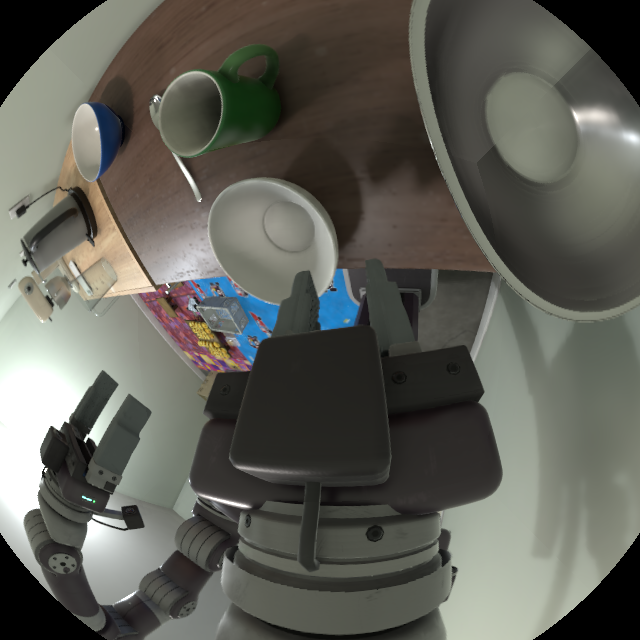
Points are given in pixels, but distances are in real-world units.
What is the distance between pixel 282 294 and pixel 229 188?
0.14m

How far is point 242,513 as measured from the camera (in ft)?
0.15

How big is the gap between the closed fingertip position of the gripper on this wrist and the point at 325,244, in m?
0.11

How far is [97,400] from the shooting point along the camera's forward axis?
0.17 m

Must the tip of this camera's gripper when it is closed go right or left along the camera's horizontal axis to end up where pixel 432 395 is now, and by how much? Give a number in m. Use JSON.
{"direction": "right", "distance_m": 0.018}

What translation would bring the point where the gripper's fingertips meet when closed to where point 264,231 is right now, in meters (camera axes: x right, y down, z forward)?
(-0.084, -0.086, 0.117)

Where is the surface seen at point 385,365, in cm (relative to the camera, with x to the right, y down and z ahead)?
(2.1, 1.4, 7.1)

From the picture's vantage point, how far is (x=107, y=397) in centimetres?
18.8

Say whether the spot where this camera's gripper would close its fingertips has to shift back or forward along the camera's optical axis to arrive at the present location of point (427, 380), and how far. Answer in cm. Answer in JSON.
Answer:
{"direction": "back", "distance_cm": 9.3}

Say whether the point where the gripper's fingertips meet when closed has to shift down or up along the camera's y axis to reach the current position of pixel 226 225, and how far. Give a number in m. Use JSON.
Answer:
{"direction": "up", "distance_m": 0.085}

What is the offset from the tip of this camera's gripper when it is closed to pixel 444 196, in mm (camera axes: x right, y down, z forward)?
(110, -97, 29)

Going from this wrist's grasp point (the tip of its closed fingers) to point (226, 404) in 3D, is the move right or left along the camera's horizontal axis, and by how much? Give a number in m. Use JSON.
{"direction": "left", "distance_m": 0.047}

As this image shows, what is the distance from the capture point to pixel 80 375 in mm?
1597

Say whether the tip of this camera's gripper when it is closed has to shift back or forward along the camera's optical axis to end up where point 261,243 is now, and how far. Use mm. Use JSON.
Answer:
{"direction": "forward", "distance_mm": 125}

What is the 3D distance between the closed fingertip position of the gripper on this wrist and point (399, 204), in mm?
127

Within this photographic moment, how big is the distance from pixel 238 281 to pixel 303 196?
0.14m

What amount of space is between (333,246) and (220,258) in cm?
14.4

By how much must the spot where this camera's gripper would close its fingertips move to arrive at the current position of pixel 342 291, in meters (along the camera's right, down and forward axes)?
(0.119, -0.143, 1.206)

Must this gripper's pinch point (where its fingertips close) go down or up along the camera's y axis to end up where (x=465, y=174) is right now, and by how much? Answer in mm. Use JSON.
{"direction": "up", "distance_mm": 79}

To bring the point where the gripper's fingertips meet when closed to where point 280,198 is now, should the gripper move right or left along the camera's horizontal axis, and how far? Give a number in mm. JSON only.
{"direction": "left", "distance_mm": 58}
